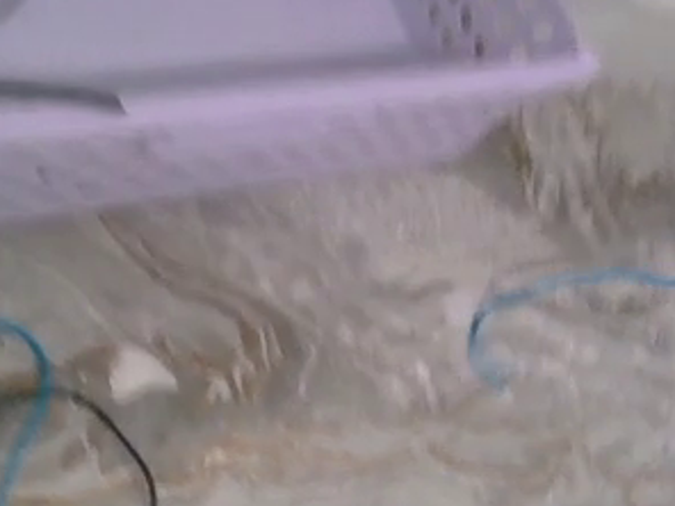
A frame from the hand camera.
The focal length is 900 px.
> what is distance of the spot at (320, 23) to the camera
~38.0 cm.
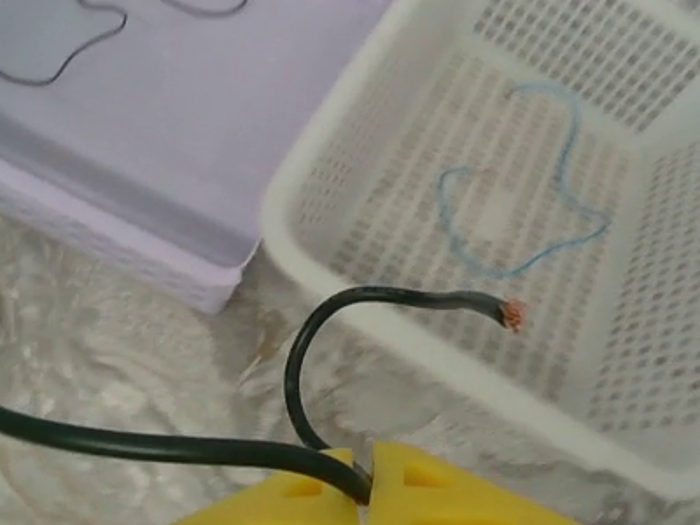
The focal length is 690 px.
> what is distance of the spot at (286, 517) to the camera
~7.4 cm.
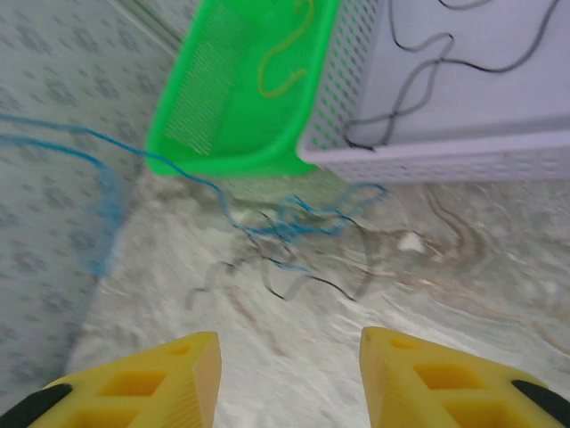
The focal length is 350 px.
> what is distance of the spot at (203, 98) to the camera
~51.6 cm.
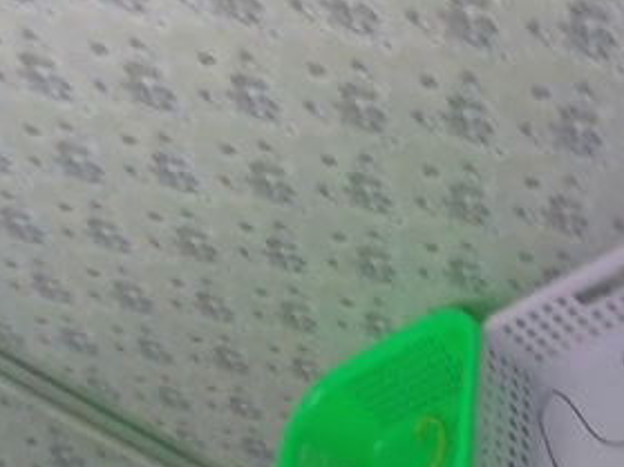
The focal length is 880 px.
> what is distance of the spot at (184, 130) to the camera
~76.7 cm.
